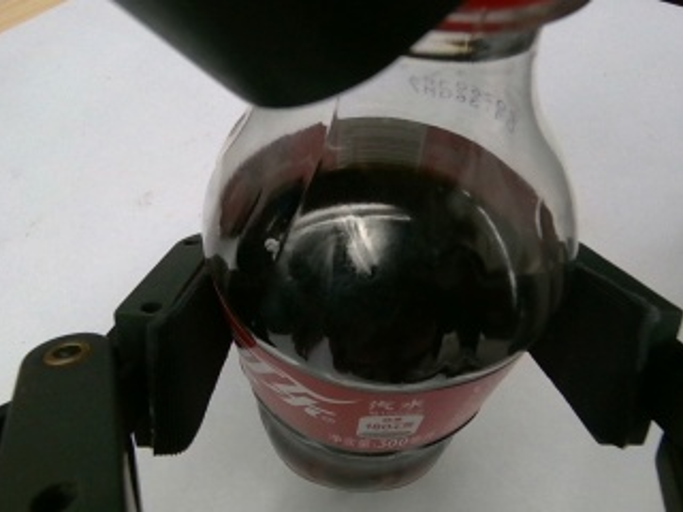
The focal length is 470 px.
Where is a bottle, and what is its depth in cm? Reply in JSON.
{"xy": [389, 240], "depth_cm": 6.6}
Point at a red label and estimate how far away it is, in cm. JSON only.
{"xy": [359, 421], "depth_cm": 8.0}
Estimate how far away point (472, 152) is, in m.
0.065
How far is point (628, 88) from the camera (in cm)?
29.7
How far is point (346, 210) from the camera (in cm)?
6.7
